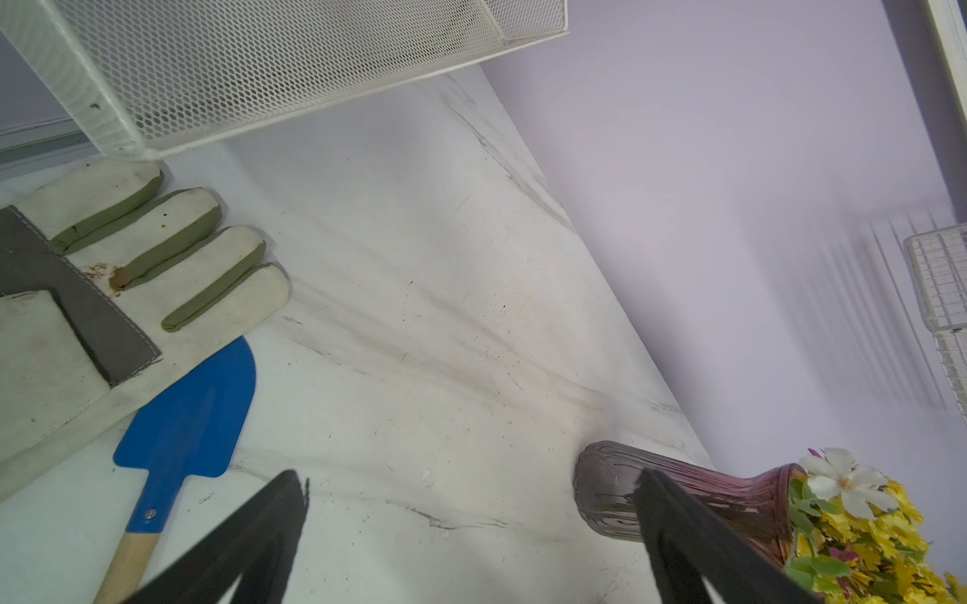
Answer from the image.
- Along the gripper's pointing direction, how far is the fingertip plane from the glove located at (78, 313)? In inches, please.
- about 5.1 inches
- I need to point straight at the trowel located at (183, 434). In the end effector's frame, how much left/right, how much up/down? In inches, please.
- left 7.9 inches, down 3.8 inches
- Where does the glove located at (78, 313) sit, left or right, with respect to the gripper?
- left
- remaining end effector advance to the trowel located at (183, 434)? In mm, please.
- about 106 millimeters
